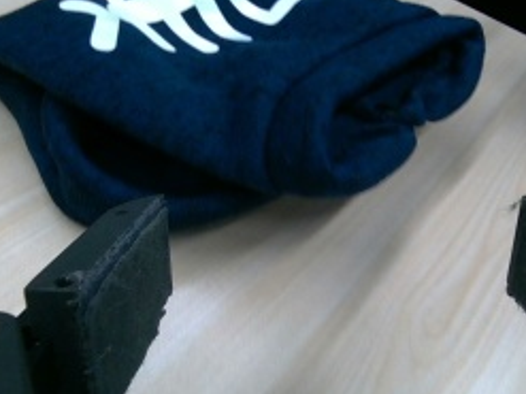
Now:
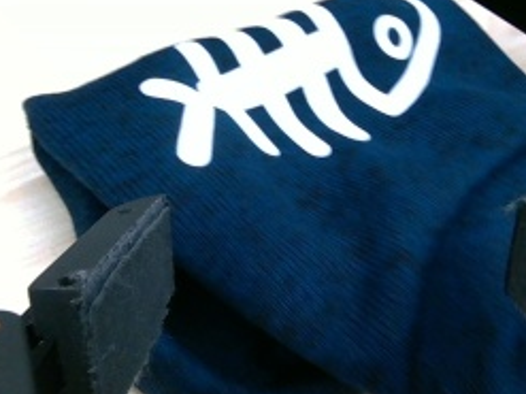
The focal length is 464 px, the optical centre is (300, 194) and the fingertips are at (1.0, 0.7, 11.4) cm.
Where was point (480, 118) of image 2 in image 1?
[337, 15]
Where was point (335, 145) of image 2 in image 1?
[222, 45]
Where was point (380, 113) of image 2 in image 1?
[261, 24]
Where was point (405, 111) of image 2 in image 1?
[281, 20]
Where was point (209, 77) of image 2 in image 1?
[116, 1]
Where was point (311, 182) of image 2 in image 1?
[201, 66]
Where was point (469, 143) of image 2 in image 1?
[327, 33]
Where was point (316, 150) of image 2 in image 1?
[206, 49]
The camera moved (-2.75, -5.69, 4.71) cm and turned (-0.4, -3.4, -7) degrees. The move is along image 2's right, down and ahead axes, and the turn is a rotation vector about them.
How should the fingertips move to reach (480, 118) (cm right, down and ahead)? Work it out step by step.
In image 1: (337, 15)
Lens distortion: small
With the camera's turn undone = (337, 15) rotated by (0.4, 3.4, 7) degrees = (387, 17)
Shift in y = 17 - 118 = -101 px
Pixels from centre = 17 - 194 = -177 px
Depth = (focal length * move down - pixels from centre * move ahead) / shift = (464 * (-5.69) - (-177) * 4.71) / (-101) = (-2640.16 - (-833.67)) / (-101) = -1806.49 / (-101) = 17.9 cm
Right of the camera = (x - centre x) * depth / focal length = (480 - 300) * 17.9 / 464 = 6.9 cm
Down from the camera = (y - centre y) * depth / focal length = (118 - 194) * 17.9 / 464 = -2.9 cm
Offset = (right, down, depth) - fingertips = (6.9, -2.9, 17.9) - (1.0, 0.7, 11.4) = (5.9, -3.6, 6.5) cm
Between the fingers? no
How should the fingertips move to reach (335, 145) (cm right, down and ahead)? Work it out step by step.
In image 1: (222, 45)
Lens distortion: small
With the camera's turn undone = (222, 45) rotated by (0.4, 3.4, 7) degrees = (269, 36)
Shift in y = 36 - 145 = -109 px
Pixels from centre = 36 - 194 = -158 px
Depth = (focal length * move down - pixels from centre * move ahead) / shift = (464 * (-5.69) - (-158) * 4.71) / (-109) = (-2640.16 - (-744.18)) / (-109) = -1895.98 / (-109) = 17.4 cm
Right of the camera = (x - centre x) * depth / focal length = (335 - 300) * 17.4 / 464 = 1.3 cm
Down from the camera = (y - centre y) * depth / focal length = (145 - 194) * 17.4 / 464 = -1.8 cm
Offset = (right, down, depth) - fingertips = (1.3, -1.8, 17.4) - (1.0, 0.7, 11.4) = (0.3, -2.5, 6.0) cm
Between the fingers? no
